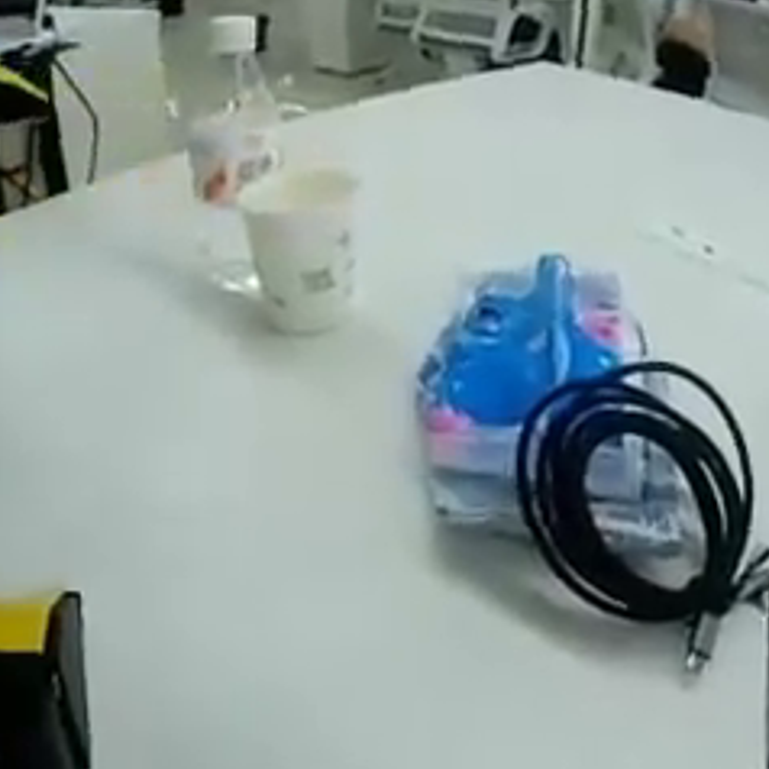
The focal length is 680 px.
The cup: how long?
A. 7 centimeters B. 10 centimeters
B
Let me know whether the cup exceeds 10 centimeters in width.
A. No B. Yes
A
